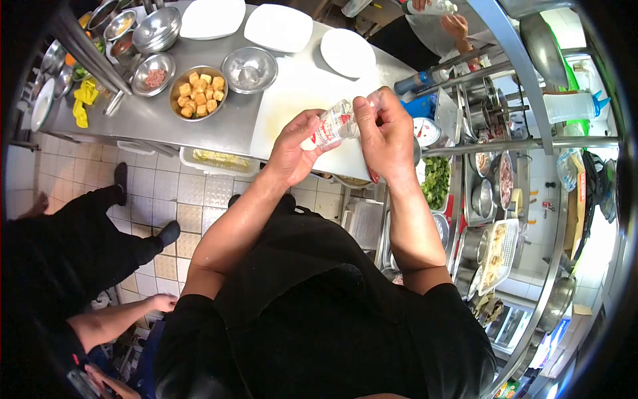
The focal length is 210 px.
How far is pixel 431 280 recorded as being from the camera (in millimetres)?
299

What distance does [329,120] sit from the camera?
294 millimetres

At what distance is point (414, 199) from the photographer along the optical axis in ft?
0.936

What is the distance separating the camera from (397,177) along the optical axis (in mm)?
266

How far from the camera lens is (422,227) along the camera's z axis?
31.0 cm

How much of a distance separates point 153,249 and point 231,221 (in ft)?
3.798

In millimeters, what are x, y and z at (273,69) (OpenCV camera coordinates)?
(-138, -353, 527)

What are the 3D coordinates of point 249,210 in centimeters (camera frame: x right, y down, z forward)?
(-12.3, 3.8, 34.4)

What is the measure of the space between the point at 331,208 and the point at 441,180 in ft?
2.746

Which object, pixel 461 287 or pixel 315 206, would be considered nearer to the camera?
pixel 461 287

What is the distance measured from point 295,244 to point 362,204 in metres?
1.066

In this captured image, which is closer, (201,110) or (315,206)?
(201,110)

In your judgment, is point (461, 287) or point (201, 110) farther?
point (461, 287)

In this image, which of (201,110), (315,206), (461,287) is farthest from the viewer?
(315,206)

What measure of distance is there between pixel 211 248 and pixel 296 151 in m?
0.229

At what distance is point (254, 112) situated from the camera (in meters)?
0.556

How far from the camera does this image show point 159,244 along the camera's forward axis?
1006 mm

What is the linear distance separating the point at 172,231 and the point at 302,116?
1.316m

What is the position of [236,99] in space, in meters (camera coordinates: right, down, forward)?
(-0.254, -0.271, 0.547)

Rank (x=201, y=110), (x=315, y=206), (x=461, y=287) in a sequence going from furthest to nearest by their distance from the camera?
(x=315, y=206) > (x=461, y=287) > (x=201, y=110)

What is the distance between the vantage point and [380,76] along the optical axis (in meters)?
0.734

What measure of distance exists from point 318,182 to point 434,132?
3.340ft

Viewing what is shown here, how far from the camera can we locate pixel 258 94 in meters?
0.557
